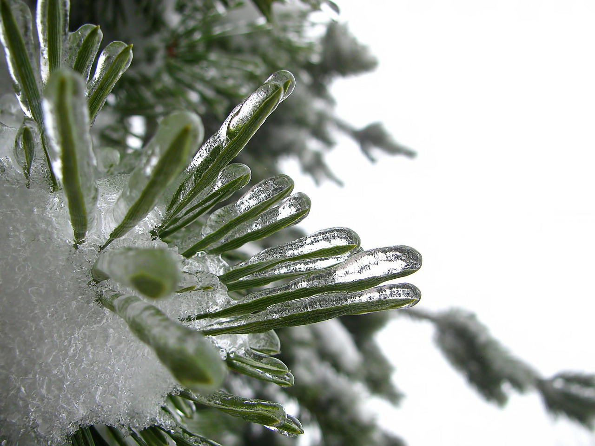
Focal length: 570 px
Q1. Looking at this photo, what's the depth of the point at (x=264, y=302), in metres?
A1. 0.081 m

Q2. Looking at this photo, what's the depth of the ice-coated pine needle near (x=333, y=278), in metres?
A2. 0.079 m

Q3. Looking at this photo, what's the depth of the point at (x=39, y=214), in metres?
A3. 0.080 m

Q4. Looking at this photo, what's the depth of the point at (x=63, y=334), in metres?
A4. 0.078 m

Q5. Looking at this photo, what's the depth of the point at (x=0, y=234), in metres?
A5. 0.077 m

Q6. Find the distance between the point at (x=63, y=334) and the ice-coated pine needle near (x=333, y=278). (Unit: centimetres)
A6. 3.8 cm

